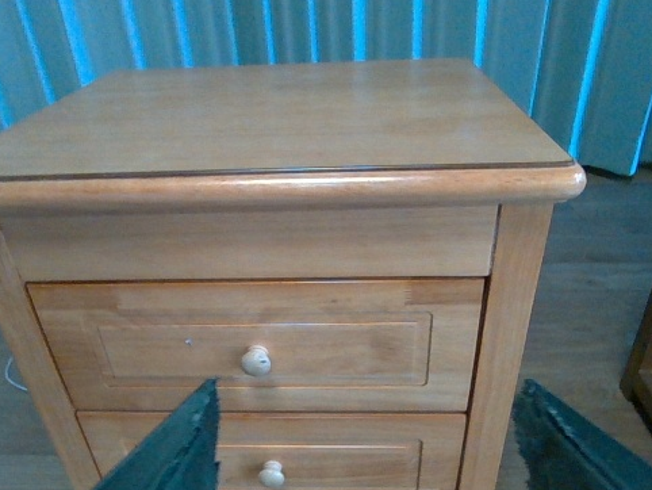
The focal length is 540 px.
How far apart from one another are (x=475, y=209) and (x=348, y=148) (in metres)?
0.103

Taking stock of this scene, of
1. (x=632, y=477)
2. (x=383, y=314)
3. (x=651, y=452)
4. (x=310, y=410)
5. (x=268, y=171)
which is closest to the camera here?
(x=632, y=477)

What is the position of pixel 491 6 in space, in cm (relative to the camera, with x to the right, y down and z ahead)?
(41.5, -59.8, 138.2)

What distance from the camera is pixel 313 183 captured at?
0.368 m

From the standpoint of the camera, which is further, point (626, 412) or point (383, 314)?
point (626, 412)

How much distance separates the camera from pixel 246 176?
37.2 cm

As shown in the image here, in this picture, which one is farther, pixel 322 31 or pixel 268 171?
pixel 322 31

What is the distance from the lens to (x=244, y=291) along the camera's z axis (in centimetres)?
42.6

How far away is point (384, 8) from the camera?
1.385m

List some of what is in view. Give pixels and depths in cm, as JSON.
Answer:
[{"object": "drawer", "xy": [328, 348], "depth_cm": 45.4}]

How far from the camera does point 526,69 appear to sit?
1442 millimetres

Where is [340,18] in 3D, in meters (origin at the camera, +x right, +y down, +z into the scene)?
(0.035, -0.573, 1.390)

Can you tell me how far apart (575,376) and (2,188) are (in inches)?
33.78

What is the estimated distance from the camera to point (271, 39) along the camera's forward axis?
1427mm

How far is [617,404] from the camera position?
82.6 centimetres

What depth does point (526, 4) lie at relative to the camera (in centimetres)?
136.4

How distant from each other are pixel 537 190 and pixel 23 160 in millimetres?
378

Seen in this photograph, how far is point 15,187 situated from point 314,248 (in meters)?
0.217
